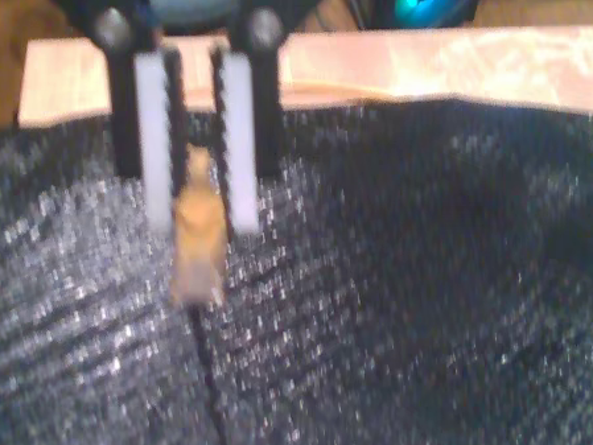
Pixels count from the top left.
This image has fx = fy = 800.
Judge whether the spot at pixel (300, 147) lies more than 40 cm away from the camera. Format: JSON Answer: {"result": true}
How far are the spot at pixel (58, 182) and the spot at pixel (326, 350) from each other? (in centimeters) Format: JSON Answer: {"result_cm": 19.5}
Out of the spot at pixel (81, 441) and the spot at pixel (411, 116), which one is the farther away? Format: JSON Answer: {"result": "spot at pixel (411, 116)"}
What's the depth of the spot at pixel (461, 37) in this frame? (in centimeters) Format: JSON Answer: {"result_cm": 75.7}
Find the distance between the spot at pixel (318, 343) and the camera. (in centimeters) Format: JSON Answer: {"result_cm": 43.8}
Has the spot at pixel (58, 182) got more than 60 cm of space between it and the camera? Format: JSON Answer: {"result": false}
